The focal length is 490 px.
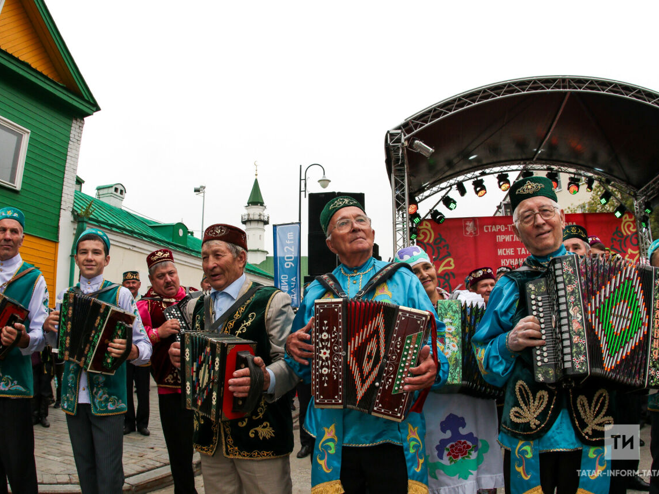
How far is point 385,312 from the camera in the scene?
7.22 ft

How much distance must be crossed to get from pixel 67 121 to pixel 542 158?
38.6 feet

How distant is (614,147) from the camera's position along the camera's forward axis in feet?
37.6

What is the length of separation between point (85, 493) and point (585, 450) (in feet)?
10.1

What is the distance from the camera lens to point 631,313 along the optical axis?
7.47 ft

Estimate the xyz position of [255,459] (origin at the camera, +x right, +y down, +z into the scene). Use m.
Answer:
(-0.40, 1.16, 2.64)

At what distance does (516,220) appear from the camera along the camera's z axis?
2.68 m

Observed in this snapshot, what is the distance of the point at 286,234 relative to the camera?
36.3 feet

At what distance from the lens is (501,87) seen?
1002 cm

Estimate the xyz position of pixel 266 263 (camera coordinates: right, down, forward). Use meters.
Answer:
(-7.22, 1.87, 55.63)

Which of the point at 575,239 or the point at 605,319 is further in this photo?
the point at 575,239

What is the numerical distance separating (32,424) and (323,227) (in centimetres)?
266

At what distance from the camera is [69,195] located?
11716 mm

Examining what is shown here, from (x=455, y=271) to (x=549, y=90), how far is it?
14.9 feet

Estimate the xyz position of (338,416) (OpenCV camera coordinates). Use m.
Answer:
(0.04, 0.83, 2.38)

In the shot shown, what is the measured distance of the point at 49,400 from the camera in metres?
7.23

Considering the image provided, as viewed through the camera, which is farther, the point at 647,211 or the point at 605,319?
the point at 647,211

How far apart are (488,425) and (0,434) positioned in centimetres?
355

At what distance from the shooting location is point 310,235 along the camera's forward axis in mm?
10149

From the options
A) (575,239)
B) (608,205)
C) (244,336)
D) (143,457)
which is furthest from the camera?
(608,205)

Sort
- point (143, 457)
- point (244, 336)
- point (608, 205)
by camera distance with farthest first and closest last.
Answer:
point (608, 205), point (143, 457), point (244, 336)

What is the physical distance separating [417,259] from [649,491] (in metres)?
2.65

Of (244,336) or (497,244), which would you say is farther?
(497,244)
